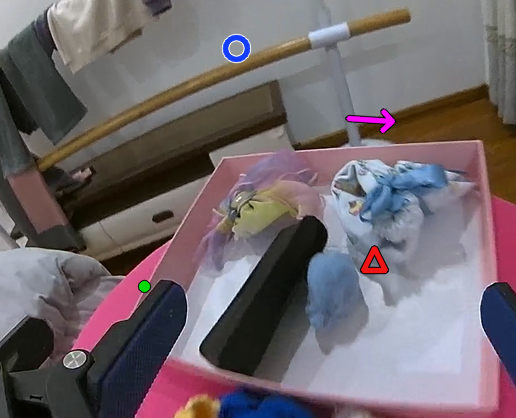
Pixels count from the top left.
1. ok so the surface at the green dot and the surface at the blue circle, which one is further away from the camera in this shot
The surface at the blue circle.
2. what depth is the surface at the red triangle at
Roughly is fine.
About 301 mm.
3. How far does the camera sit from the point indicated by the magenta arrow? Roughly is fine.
About 1727 mm.
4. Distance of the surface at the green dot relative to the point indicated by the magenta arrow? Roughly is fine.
About 1674 mm.
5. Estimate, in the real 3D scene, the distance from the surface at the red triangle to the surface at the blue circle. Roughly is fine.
About 1388 mm.
